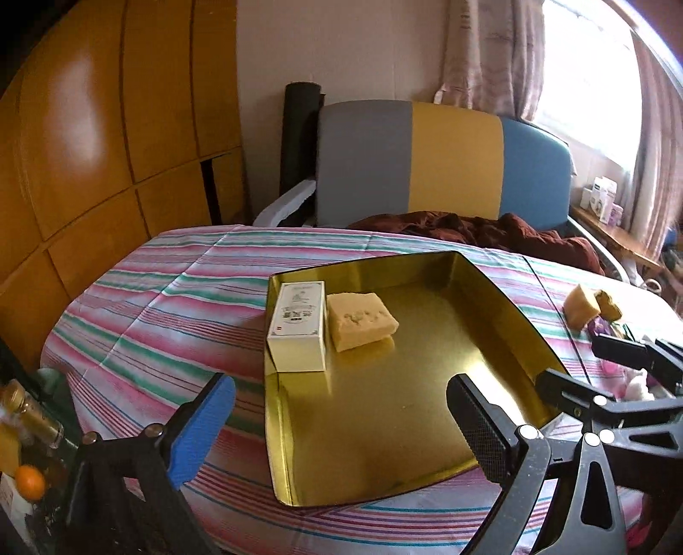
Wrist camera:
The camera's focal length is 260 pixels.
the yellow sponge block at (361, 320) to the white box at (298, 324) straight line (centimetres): 7.2
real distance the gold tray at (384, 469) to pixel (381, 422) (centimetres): 4.7
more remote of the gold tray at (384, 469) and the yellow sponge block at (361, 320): yellow sponge block
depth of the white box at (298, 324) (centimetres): 25.3
